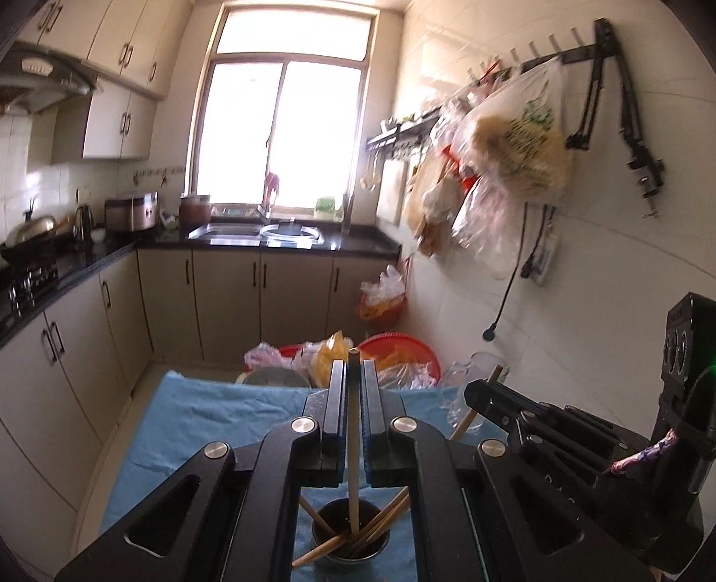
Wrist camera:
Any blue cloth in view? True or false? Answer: True
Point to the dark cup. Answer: (349,532)
